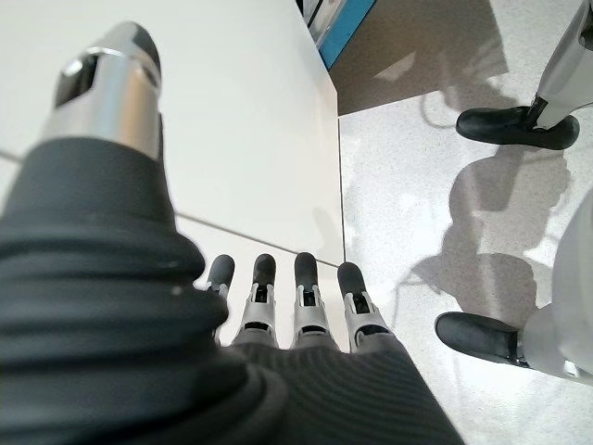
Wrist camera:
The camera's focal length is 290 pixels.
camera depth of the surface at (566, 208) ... 45.1 cm
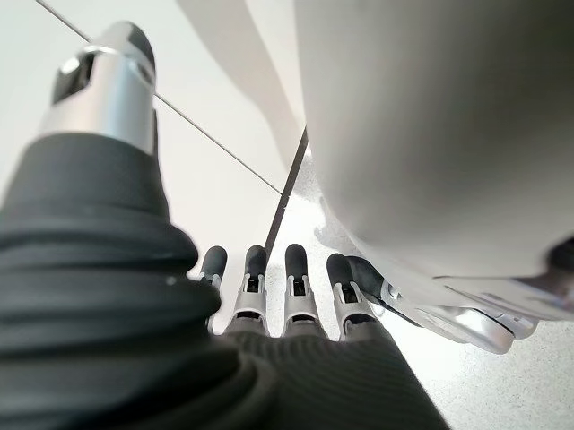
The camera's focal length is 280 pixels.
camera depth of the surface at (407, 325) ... 47.4 cm
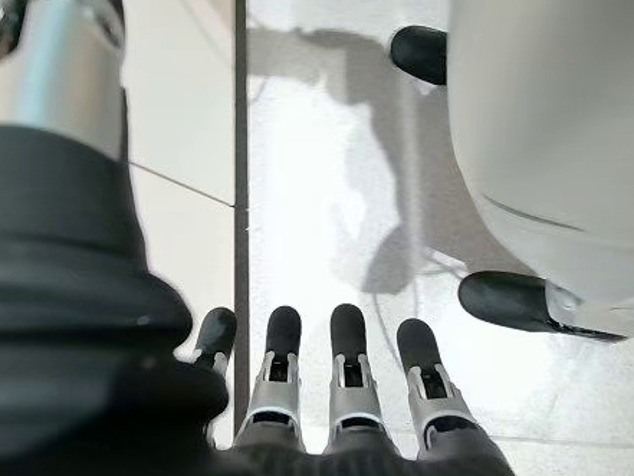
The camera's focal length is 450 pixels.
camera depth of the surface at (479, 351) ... 51.7 cm
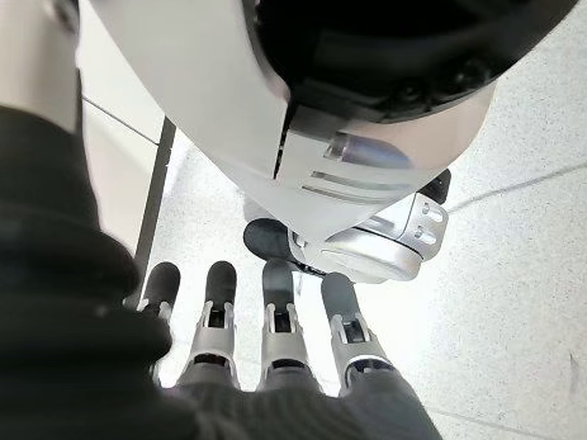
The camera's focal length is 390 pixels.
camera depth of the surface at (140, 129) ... 47.8 cm
